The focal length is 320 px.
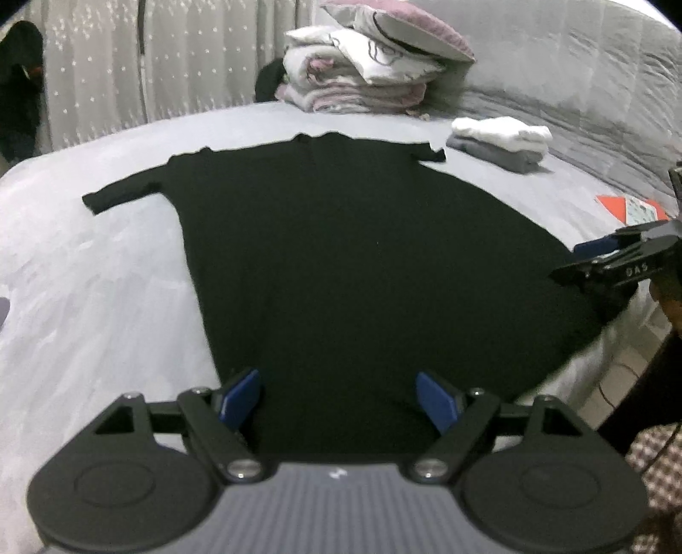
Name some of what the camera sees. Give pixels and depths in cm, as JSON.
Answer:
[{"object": "long black short-sleeved knit garment", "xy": [341, 256], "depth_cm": 23.4}, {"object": "pale grey bedcover", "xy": [85, 277], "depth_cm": 20.9}]

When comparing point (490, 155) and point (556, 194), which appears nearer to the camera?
point (556, 194)

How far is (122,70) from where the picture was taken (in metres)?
1.441

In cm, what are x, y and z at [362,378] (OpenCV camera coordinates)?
(1.2, 3.8, 15.1)

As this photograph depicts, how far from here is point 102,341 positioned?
160mm

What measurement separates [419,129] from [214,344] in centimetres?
83.7

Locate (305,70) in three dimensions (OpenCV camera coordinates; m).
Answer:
(-0.115, -0.822, 0.920)

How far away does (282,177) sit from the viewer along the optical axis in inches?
14.83

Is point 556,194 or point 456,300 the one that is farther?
point 556,194

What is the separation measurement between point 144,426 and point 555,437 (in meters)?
0.110

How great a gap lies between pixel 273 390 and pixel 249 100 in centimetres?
259.6

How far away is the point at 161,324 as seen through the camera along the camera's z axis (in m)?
0.176

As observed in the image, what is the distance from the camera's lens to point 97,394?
0.130 metres

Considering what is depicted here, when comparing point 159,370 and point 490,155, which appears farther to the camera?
point 490,155

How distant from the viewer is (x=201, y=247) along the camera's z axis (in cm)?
23.8

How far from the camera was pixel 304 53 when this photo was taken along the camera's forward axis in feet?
3.042

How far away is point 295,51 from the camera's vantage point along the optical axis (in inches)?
41.72

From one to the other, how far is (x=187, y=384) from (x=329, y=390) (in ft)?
0.234
